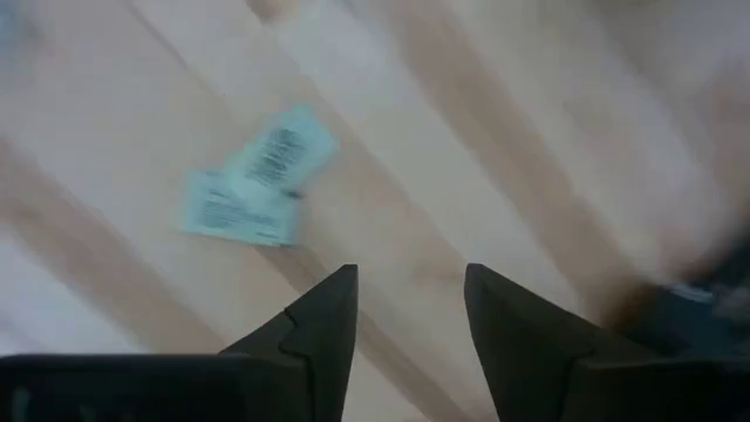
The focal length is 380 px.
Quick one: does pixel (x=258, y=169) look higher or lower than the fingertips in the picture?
higher

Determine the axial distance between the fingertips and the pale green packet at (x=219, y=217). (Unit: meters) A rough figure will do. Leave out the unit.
0.11

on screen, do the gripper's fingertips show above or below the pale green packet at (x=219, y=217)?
below

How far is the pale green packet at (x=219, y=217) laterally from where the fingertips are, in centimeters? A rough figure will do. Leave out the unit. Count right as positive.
-10

